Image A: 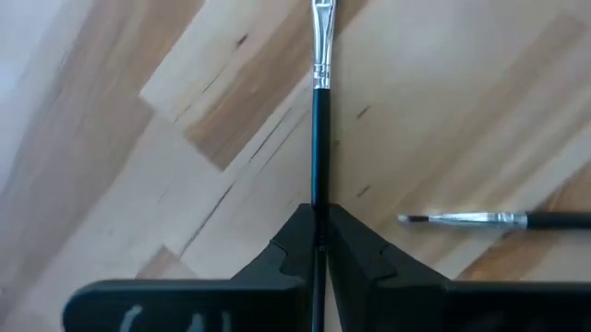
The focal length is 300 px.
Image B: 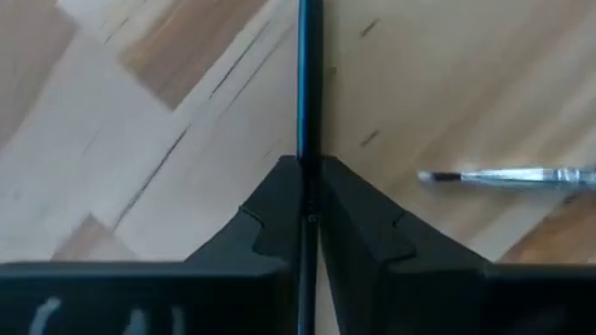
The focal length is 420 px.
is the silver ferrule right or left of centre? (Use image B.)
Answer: right
